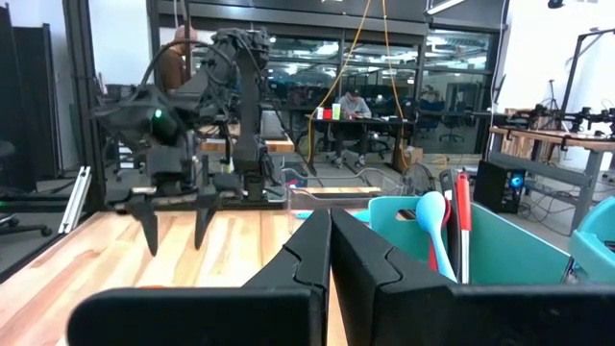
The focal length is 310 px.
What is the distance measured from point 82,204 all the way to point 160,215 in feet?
0.511

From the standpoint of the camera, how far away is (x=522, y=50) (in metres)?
4.132

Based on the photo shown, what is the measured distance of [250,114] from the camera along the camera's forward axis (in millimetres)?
696

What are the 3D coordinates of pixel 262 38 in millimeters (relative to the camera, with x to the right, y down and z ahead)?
(-94, -290, 679)

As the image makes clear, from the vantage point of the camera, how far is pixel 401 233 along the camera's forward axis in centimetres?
53.2

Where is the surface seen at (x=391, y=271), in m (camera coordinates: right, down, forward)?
(0.018, 0.020, 0.065)

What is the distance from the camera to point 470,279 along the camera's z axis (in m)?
0.479

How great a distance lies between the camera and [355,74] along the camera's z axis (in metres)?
4.583

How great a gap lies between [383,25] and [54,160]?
175.67 inches

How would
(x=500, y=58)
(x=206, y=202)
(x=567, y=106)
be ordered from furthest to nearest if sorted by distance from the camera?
(x=500, y=58) > (x=567, y=106) > (x=206, y=202)

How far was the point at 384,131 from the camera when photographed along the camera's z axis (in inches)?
187.64

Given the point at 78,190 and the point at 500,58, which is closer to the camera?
the point at 78,190

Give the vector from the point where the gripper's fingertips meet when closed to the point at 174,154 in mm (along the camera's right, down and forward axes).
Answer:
(-188, -43, 314)

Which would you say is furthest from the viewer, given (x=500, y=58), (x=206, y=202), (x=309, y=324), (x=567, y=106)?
(x=500, y=58)

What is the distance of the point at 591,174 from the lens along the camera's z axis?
2636 millimetres

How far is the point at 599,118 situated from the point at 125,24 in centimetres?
523.5

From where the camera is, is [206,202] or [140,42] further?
[140,42]

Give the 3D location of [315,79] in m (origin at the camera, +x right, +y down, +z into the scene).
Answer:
(0.140, -1.339, 4.512)

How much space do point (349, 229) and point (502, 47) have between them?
17.835 ft

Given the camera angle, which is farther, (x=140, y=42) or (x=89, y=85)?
(x=140, y=42)

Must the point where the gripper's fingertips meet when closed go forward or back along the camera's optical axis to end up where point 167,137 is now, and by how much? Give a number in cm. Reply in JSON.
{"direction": "forward", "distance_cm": 31.1}

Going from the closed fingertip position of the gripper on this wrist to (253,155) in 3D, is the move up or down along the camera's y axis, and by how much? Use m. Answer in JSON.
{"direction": "up", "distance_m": 0.058}

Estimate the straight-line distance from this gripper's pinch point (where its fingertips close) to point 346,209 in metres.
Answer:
0.715

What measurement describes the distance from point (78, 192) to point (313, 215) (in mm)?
738

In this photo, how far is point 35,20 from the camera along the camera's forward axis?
3.152 m

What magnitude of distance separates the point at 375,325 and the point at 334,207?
759 mm

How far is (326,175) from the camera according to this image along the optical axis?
4046mm
